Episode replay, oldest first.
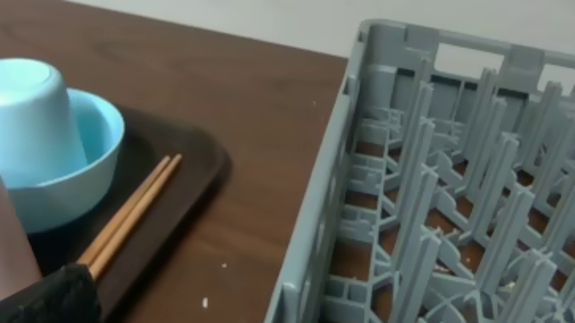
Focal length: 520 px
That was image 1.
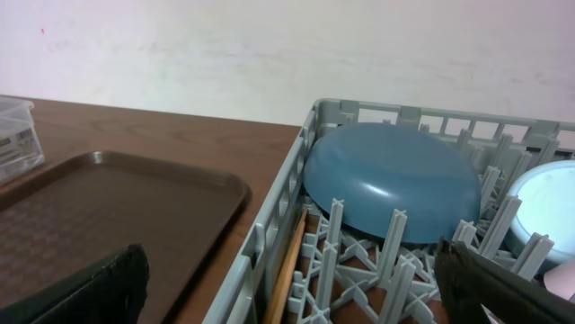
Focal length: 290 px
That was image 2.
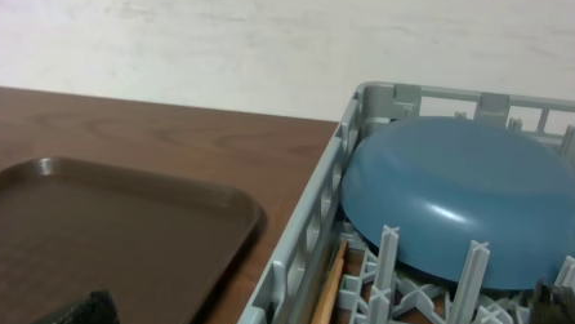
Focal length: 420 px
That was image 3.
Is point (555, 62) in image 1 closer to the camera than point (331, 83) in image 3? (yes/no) yes
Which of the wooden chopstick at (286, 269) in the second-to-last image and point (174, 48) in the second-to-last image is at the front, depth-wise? the wooden chopstick at (286, 269) in the second-to-last image
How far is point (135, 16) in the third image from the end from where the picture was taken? 25.1 inches
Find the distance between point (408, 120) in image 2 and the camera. 17.8 inches
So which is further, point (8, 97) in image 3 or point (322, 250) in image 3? point (8, 97) in image 3
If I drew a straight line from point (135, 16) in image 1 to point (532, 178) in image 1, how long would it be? 19.2 inches
